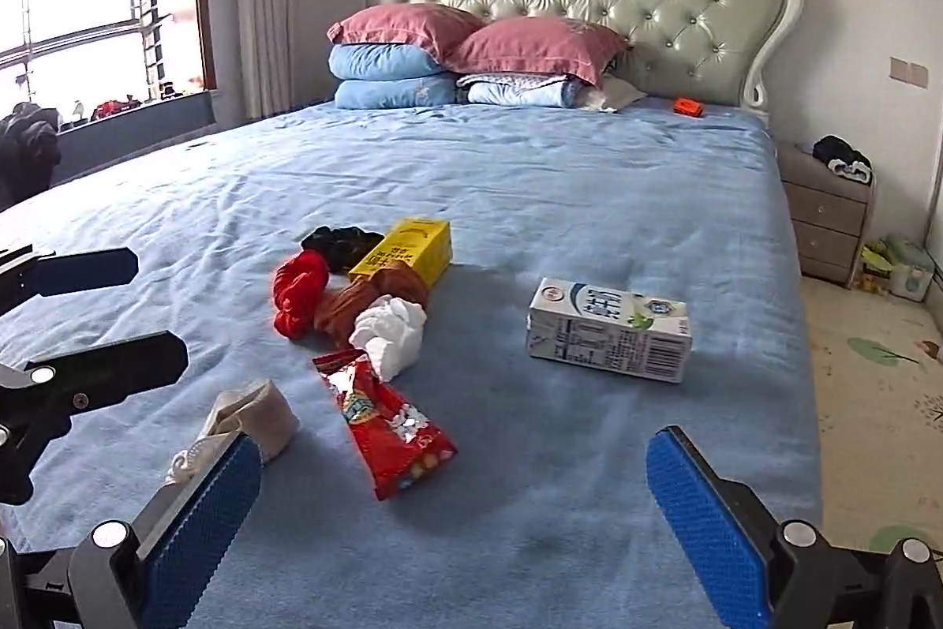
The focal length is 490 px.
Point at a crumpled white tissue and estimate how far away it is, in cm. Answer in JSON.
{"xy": [391, 333], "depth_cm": 29.8}
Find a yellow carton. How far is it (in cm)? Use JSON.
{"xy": [410, 246], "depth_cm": 41.8}
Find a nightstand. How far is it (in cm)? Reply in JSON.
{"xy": [828, 222], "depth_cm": 131.9}
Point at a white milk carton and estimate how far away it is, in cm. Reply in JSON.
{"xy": [611, 329], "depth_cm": 29.7}
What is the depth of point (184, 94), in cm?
201.0
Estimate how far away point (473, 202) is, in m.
0.650
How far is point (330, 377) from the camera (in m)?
0.283
